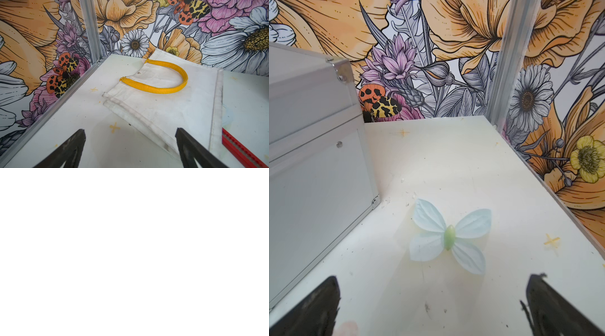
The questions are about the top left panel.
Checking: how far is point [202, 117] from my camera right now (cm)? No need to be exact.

22 centimetres

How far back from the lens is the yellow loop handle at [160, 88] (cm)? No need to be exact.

23 centimetres

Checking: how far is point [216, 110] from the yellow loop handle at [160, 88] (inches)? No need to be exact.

6 inches

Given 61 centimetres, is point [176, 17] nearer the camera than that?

yes

